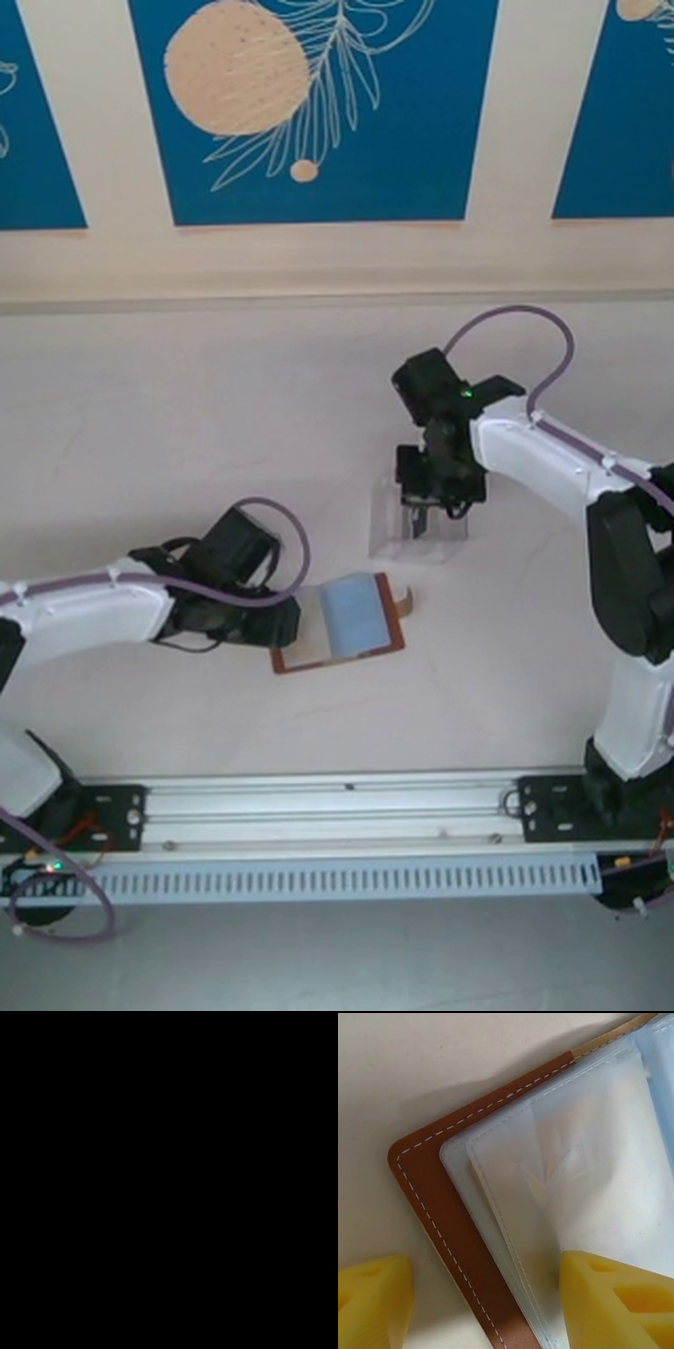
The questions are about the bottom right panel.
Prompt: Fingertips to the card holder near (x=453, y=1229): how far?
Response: 15 millimetres.

